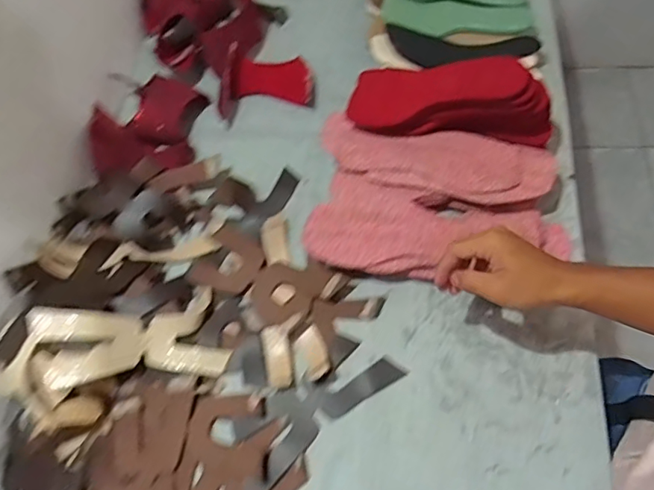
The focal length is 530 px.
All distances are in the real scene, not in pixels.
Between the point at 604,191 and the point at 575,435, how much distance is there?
1.075 m

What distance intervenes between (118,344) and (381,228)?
32.9 centimetres

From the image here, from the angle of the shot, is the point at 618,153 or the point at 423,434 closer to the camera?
the point at 423,434

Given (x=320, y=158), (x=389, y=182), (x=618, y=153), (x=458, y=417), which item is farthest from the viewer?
(x=618, y=153)

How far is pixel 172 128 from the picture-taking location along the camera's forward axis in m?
0.841

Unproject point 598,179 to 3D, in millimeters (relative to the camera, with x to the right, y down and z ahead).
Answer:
(793, -191, 1443)

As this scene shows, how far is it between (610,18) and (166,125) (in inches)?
52.67

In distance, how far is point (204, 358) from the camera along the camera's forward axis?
2.247ft

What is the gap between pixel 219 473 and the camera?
0.640 meters

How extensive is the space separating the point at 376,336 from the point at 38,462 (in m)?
0.398

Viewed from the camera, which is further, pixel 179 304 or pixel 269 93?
pixel 269 93

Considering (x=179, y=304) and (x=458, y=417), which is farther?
(x=179, y=304)

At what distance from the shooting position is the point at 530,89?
0.599 meters

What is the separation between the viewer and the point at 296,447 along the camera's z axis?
0.639 metres

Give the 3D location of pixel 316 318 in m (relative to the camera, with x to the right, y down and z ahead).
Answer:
(-0.009, 0.091, 0.692)

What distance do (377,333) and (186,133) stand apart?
1.422 ft

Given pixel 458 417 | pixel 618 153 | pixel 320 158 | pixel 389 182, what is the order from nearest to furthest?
pixel 458 417 < pixel 389 182 < pixel 320 158 < pixel 618 153

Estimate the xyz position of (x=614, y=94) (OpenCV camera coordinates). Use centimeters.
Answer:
(92.9, -48.6, 156.5)

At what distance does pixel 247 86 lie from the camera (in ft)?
2.739

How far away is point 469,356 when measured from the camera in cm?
63.4

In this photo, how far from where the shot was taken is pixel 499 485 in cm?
57.6

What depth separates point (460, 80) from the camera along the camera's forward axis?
1.992 ft

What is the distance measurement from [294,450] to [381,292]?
8.09 inches
